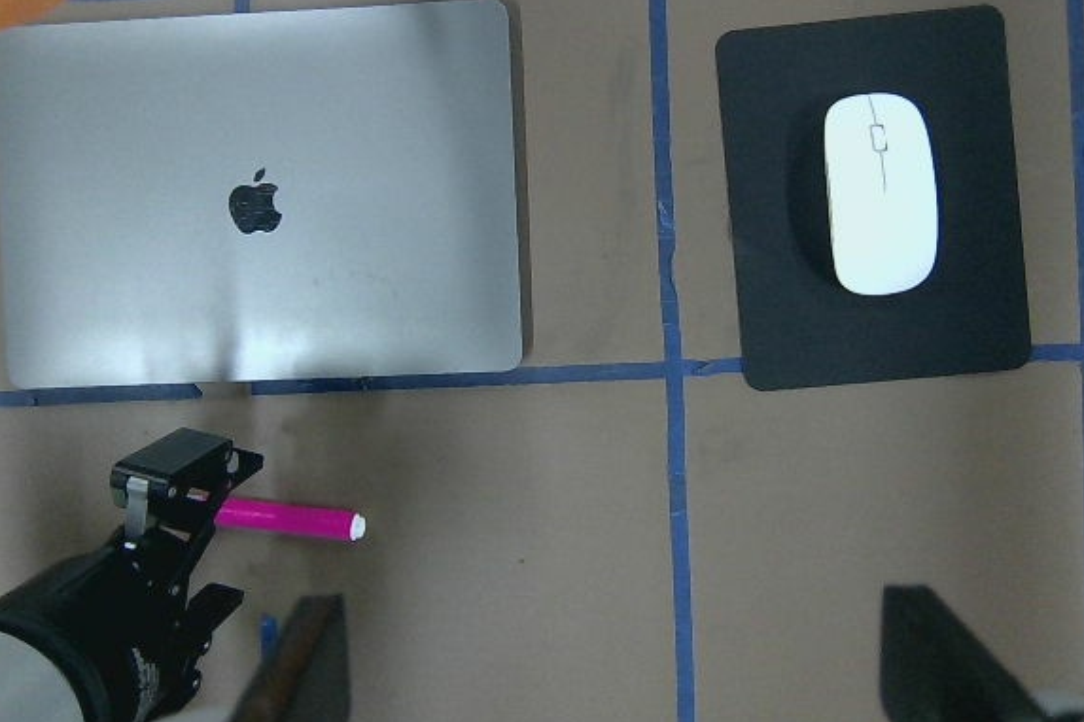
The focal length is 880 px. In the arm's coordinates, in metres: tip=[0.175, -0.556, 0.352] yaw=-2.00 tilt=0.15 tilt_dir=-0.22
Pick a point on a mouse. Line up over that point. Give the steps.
Mouse: pixel (882, 189)
Spot straight below the gripper: (590, 421)
Gap right in the image ≈ 0.160 m
Gap up in the image ≈ 0.125 m
Image right, in the arm's axes = (cos(yaw), sin(yaw)) = (cos(-2.00), sin(-2.00)) = (-0.416, -0.909)
Image up, in the arm's axes = (-sin(yaw), cos(yaw)) = (0.909, -0.416)
Move = gap right × image right + gap up × image up = 0.160 × (-0.416, -0.909) + 0.125 × (0.909, -0.416) = (0.047, -0.197) m
Target = tip + move = (0.175, -0.556) + (0.047, -0.197) = (0.222, -0.753) m
Length of the move = √(0.047² + (-0.197)²) = 0.203 m
Lined up already (within 0.02 m)? 0.203 ≥ 0.02, so no
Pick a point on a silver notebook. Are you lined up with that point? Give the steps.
Silver notebook: pixel (246, 197)
Spot straight below the gripper: (590, 421)
Gap right in the image ≈ -0.193 m
Gap up in the image ≈ 0.134 m
Image right, in the arm's axes = (cos(yaw), sin(yaw)) = (cos(-2.00), sin(-2.00)) = (-0.416, -0.909)
Image up, in the arm's axes = (-sin(yaw), cos(yaw)) = (0.909, -0.416)
Move = gap right × image right + gap up × image up = -0.193 × (-0.416, -0.909) + 0.134 × (0.909, -0.416) = (0.202, 0.120) m
Target = tip + move = (0.175, -0.556) + (0.202, 0.120) = (0.377, -0.436) m
Length of the move = √(0.202² + 0.120²) = 0.235 m
Lined up (within 0.02 m)? 0.235 ≥ 0.02, so no
